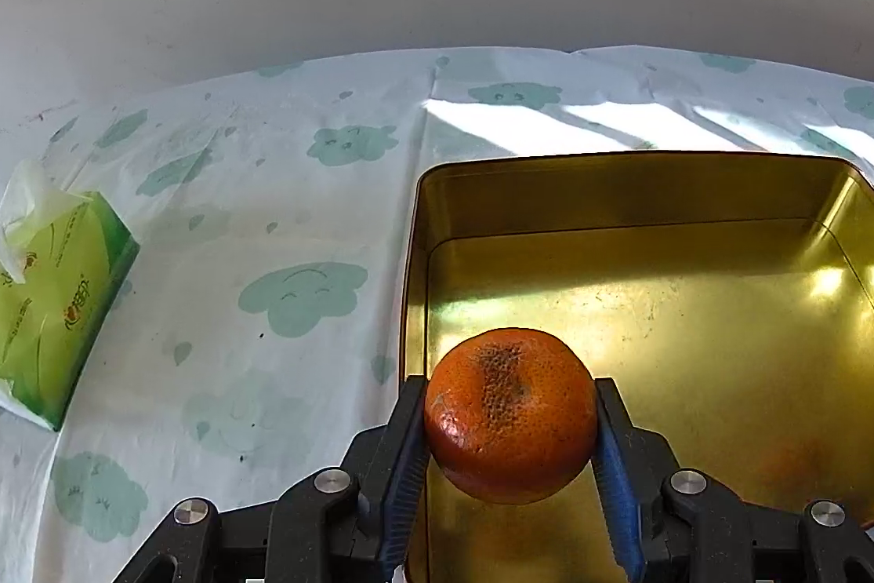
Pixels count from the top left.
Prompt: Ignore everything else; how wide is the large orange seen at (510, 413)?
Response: 1.4in

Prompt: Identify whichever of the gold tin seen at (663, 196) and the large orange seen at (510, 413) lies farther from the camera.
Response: My answer is the gold tin.

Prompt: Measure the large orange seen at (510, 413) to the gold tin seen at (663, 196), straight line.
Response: 6.8in or so.

